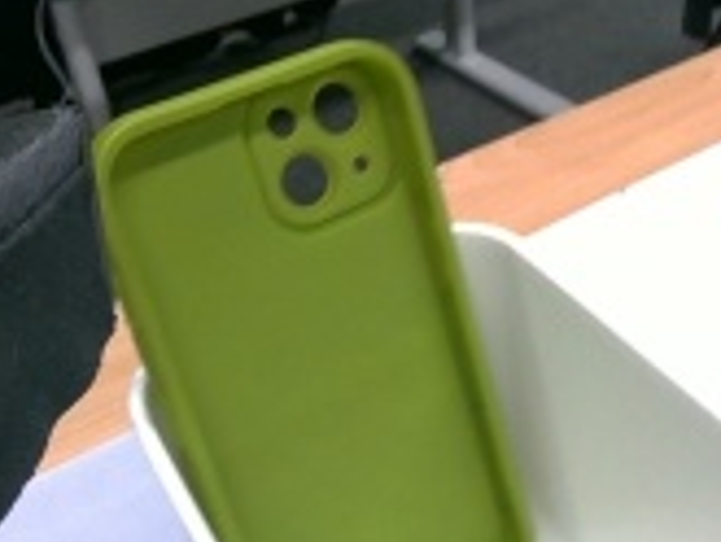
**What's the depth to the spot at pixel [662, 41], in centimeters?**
193.8 cm

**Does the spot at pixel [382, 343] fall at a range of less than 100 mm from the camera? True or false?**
false

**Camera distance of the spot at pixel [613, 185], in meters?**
0.447 m

